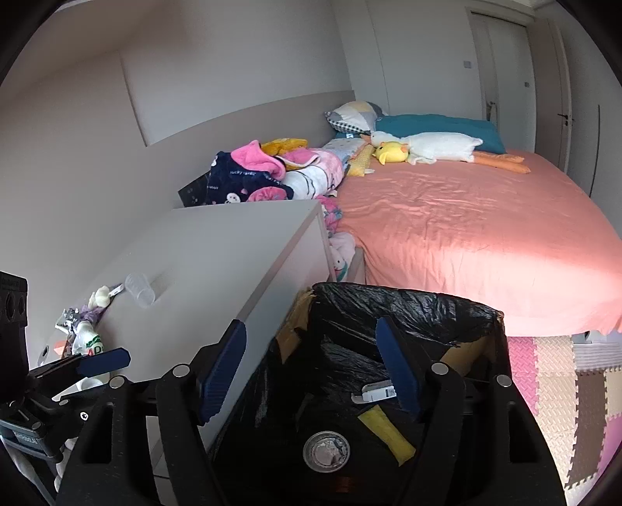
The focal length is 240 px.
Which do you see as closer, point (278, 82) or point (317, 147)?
point (278, 82)

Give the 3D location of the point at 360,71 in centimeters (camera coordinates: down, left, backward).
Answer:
(-215.8, -56.1, -203.4)

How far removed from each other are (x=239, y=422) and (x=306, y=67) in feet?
6.096

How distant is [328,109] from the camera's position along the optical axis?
1634 mm

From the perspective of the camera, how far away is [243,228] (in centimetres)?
41.3

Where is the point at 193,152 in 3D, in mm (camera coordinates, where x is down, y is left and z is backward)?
(-367, 396, -669)

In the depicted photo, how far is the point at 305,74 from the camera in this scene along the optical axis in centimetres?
125.7

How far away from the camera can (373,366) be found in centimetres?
43.3

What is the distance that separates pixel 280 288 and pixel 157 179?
552mm

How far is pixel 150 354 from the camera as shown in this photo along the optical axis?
229 millimetres

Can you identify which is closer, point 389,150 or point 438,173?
point 438,173

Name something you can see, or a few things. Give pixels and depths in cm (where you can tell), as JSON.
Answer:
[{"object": "yellow wrapper", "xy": [387, 434], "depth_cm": 32.8}, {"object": "grey cabinet", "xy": [218, 249], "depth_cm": 37.8}, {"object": "clear plastic cup", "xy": [141, 290]}, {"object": "white barcoded packet", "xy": [373, 391], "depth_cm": 39.4}, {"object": "black bag", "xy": [408, 308], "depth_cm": 33.9}, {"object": "round foil cup", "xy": [325, 452], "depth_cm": 32.3}]

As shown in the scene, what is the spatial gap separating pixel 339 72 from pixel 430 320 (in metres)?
2.492

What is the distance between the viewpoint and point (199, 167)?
708 mm

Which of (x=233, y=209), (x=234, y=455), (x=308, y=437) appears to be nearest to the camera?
(x=234, y=455)

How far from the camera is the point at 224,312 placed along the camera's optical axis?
26.4 cm

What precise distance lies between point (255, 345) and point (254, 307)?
5.2 centimetres

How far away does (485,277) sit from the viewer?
2.156 feet
